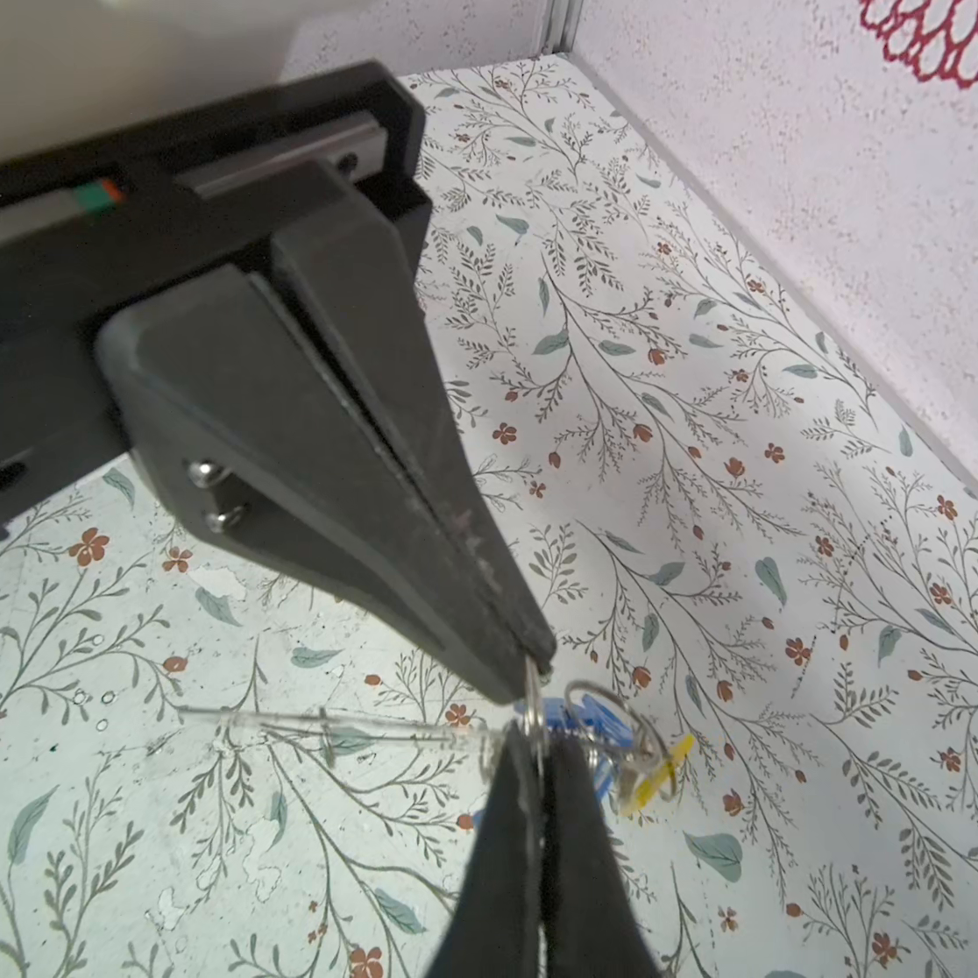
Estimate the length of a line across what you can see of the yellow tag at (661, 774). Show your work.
Real size ≈ 5.4 cm
Edge pixels: (623, 816), (693, 741)
Apparent size = √((693 - 623)² + (816 - 741)²) = 103 px
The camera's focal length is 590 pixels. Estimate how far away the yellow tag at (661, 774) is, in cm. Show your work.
Depth = focal length × real size / apparent size = 590 × 5.4 / 103 = 30.9 cm
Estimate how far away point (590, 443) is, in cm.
42.8
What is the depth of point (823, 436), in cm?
47.9
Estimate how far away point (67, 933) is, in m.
0.247
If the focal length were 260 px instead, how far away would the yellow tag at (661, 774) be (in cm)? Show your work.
Depth = focal length × real size / apparent size = 260 × 5.4 / 103 = 13.6 cm
